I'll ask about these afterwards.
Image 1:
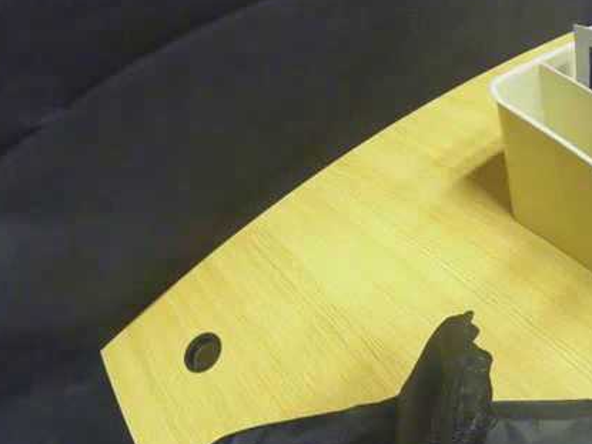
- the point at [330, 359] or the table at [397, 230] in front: The point at [330, 359]
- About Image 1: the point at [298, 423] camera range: 39.7 centimeters
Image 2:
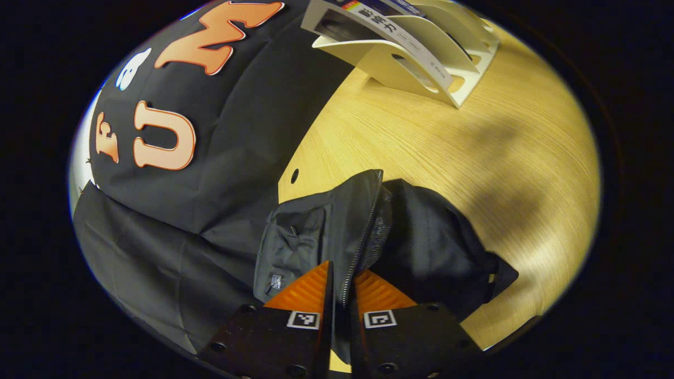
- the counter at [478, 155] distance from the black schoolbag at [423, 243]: 14.5 centimeters
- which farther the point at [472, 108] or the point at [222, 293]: The point at [222, 293]
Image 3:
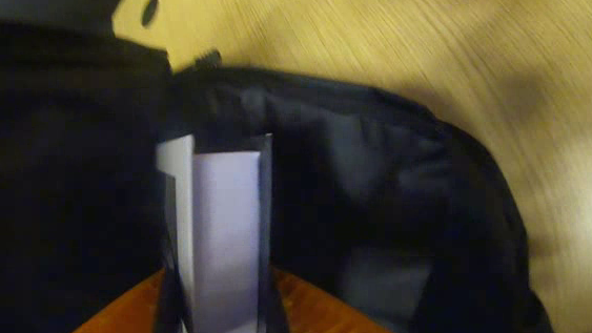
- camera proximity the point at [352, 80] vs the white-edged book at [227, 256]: The white-edged book at [227, 256]
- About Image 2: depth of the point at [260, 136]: 59.6 centimeters
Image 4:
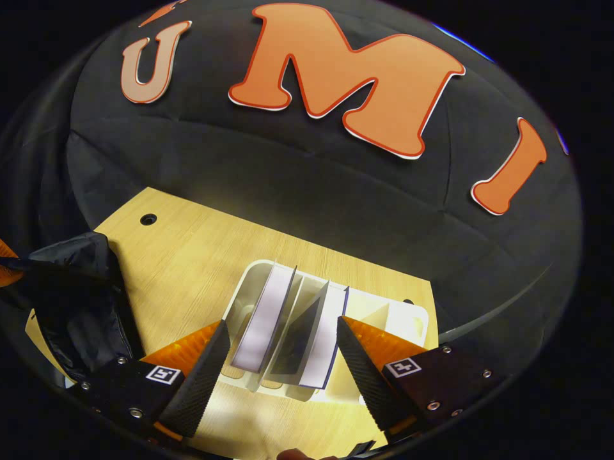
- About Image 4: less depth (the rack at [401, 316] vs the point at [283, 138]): The rack at [401, 316]
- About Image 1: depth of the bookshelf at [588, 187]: 35.5 centimeters
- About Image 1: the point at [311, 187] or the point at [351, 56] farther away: The point at [311, 187]
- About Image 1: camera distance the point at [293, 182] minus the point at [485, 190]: 12.1 centimeters
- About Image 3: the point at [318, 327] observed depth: 9.6 centimeters
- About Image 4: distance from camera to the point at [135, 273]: 34.6 centimeters
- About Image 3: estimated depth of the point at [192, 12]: 34.5 centimeters
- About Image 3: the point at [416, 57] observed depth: 19.5 centimeters
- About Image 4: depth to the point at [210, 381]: 7.4 centimeters
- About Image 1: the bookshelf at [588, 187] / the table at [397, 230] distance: 26.6 centimeters
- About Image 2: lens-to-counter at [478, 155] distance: 16.9 centimeters
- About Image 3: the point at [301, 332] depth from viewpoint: 9.3 centimeters
